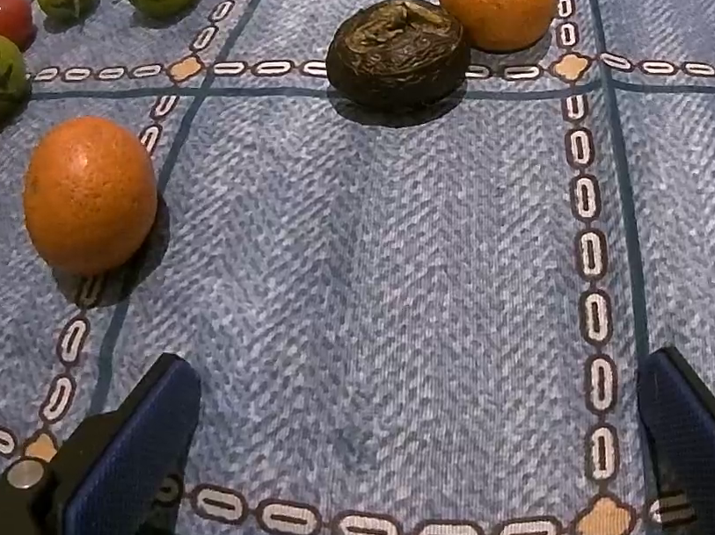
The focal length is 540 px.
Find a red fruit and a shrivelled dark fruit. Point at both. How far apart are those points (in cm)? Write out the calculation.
Red fruit: pixel (5, 13), depth ≈ 16.5 cm
Shrivelled dark fruit: pixel (401, 53), depth ≈ 14.1 cm
Difference in the image plane ≈ 17.0 cm
Depth difference = 16.5 - 14.1 = 2.4 cm
Distance = √(difference in the image plane² + depth difference²) = √(17.0² + 2.4²) = 17.2 cm
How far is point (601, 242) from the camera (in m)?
0.128
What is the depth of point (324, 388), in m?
0.110
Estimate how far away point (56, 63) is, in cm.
17.2
